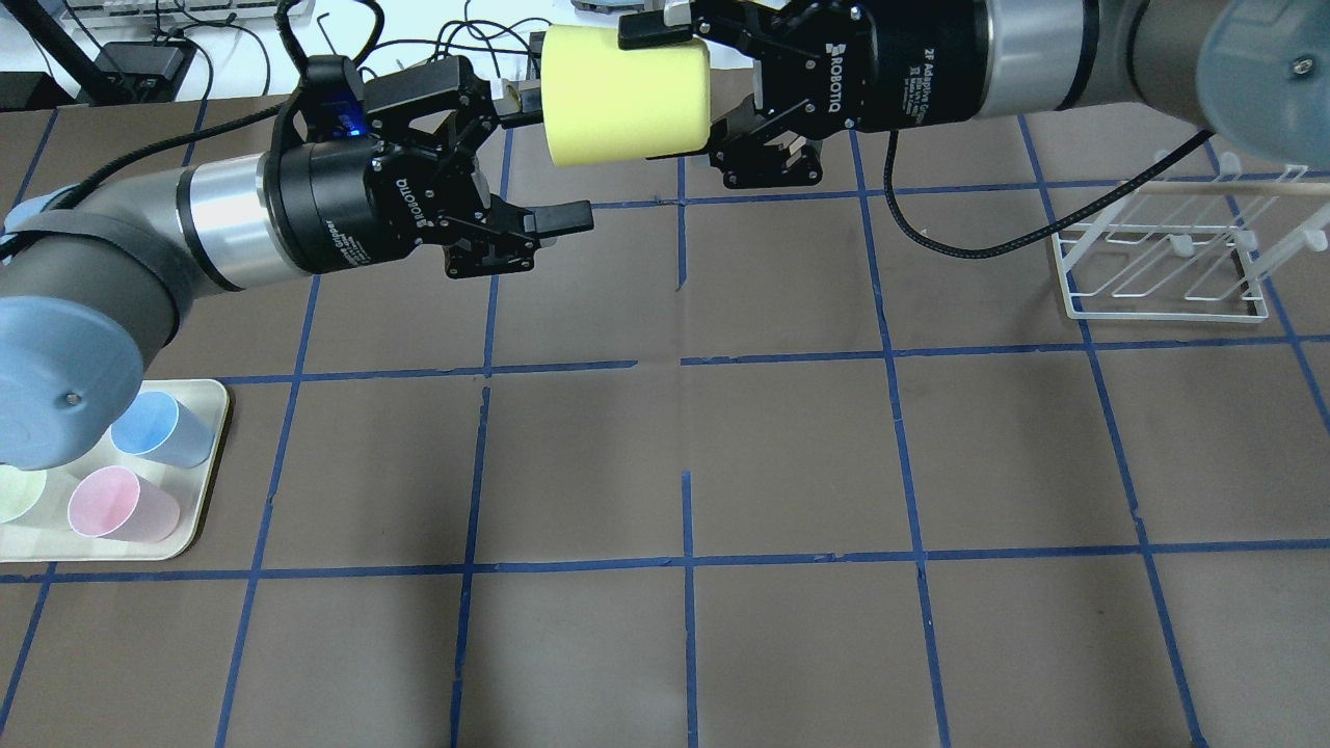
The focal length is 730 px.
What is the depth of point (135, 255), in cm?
37.8
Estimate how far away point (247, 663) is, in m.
0.77
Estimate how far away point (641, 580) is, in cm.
77.8
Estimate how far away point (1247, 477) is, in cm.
79.6
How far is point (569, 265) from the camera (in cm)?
95.0
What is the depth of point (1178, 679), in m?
0.72
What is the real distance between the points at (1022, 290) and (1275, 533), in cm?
36.5
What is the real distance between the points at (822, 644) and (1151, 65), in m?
0.59
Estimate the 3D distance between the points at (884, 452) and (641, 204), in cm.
45.5
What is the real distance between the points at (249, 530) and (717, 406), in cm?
55.4
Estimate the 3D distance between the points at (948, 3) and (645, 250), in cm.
62.7
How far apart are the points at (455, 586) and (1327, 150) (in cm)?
77.2
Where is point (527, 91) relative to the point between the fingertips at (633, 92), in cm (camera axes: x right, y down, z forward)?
-5.7, 0.4, -1.2
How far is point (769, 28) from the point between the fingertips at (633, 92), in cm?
8.1
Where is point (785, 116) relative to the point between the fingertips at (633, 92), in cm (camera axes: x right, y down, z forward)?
8.3, 1.6, -0.7
